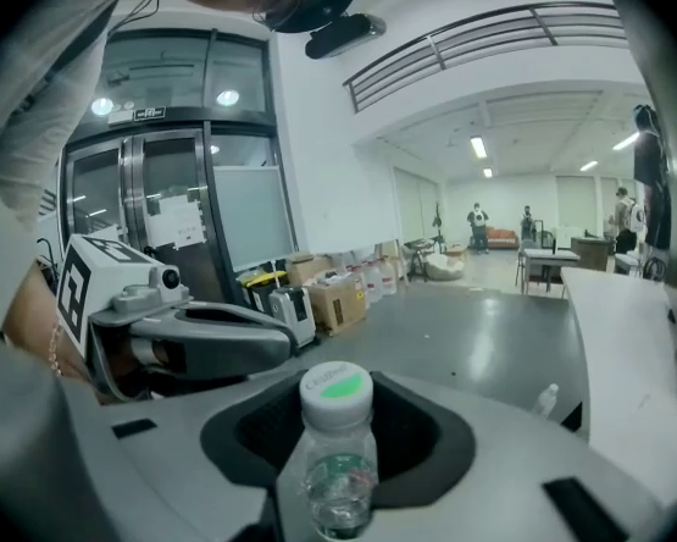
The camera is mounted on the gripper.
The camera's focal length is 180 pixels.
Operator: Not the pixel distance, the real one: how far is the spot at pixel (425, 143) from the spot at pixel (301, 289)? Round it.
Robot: The direct distance between the spot at pixel (425, 143) and the spot at pixel (301, 289) works out to 404 centimeters.
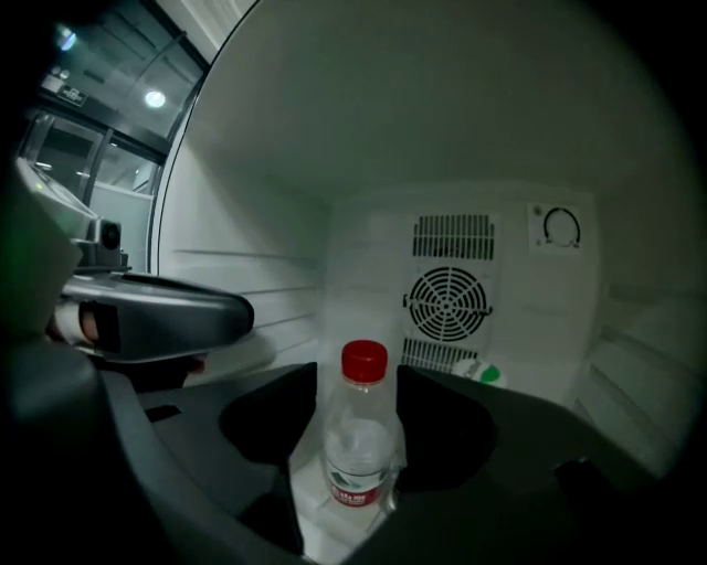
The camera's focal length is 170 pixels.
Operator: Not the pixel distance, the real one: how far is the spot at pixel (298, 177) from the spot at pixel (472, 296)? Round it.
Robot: The direct distance between the spot at pixel (298, 177) and the spot at pixel (472, 296) works out to 23 centimeters.
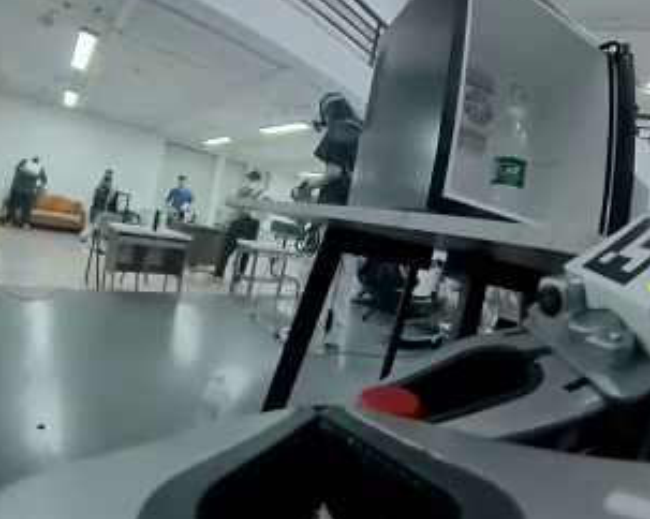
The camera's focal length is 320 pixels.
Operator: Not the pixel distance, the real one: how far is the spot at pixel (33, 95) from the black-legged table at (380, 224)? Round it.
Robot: The direct distance between the spot at pixel (33, 95) and the black-legged table at (380, 224) works out to 766 centimeters.
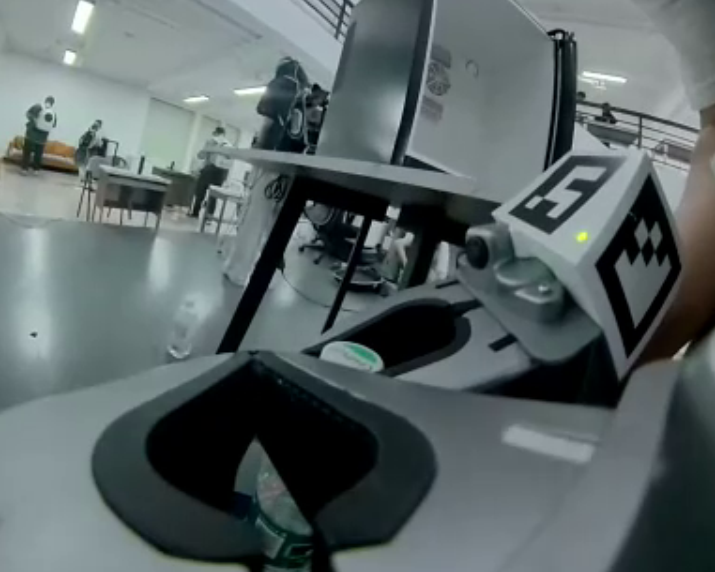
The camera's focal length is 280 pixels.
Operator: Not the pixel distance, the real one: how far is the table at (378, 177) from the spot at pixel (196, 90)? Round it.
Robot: The direct distance between the table at (378, 177) and the spot at pixel (196, 90) works out to 633 centimeters.
